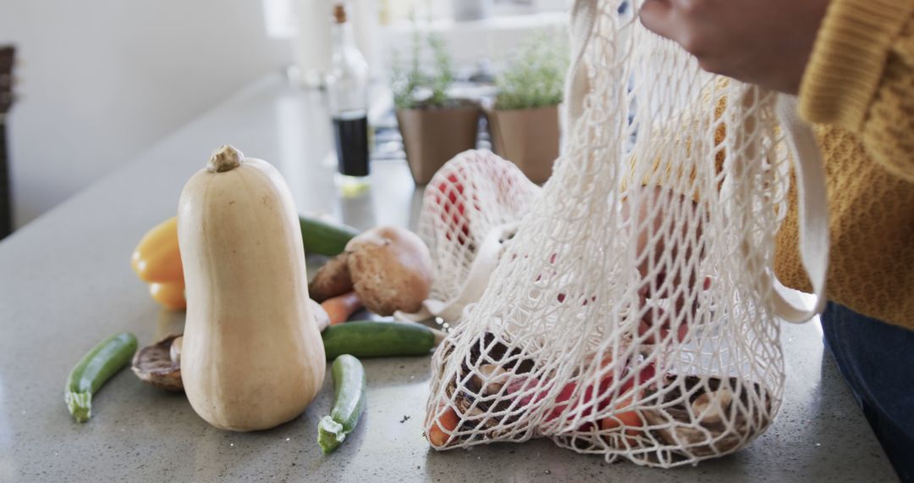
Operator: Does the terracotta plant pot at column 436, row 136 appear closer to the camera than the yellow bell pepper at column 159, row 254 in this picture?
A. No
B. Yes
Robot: A
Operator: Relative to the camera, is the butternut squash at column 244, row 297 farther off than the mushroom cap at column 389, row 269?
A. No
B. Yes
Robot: A
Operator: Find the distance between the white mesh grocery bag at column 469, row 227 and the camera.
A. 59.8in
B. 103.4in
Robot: A
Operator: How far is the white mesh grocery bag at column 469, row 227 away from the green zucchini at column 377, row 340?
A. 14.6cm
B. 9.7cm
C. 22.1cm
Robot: C
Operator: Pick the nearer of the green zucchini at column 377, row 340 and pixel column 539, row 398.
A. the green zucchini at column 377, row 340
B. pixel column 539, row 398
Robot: B
